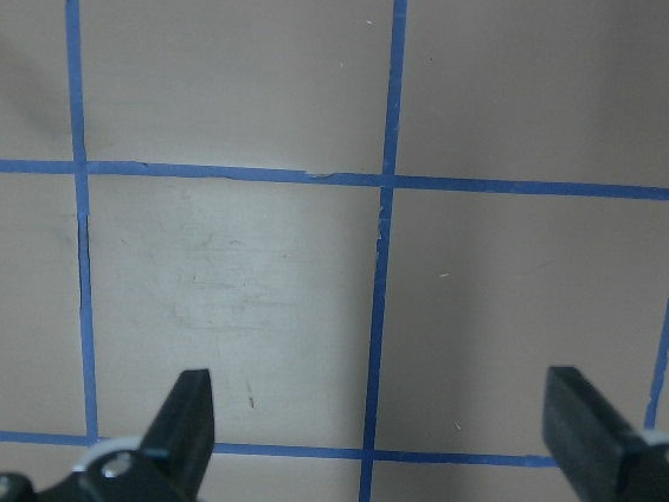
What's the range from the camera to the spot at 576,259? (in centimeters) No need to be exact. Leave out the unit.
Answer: 44
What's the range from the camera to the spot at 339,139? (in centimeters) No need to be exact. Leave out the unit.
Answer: 42
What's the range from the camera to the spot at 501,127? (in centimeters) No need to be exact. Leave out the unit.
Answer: 42
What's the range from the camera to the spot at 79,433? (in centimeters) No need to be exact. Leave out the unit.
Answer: 48
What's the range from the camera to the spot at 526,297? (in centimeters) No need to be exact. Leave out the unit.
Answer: 45
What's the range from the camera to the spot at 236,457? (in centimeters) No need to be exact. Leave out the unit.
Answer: 48
